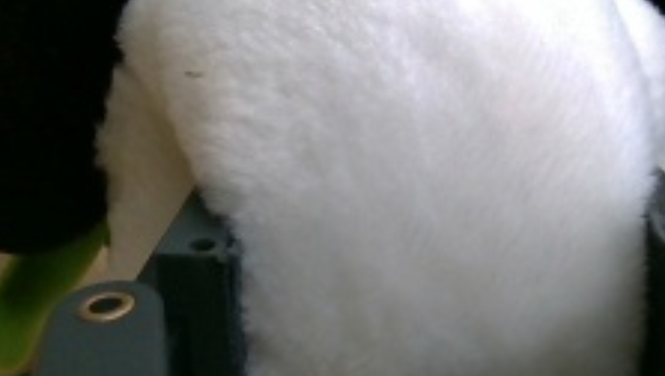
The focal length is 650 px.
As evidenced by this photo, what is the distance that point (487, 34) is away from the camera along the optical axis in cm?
7.9

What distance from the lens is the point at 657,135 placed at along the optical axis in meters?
0.088

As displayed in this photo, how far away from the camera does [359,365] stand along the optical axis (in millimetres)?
80

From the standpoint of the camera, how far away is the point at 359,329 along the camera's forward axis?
7.9 cm

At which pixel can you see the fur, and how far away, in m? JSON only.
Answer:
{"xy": [401, 171], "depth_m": 0.077}

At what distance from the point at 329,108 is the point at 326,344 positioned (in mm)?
29

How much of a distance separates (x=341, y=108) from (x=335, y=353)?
0.099ft

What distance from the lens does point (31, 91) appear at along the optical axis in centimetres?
10.3

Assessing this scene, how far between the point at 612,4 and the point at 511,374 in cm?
5.2

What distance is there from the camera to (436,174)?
77 millimetres

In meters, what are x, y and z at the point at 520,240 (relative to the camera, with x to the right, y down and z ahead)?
(0.023, 0.006, 0.077)

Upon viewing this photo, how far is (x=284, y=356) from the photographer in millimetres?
81

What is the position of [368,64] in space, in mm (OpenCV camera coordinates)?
(4, -15, 78)

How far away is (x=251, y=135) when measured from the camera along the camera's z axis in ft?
0.261

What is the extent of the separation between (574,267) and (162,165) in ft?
0.199
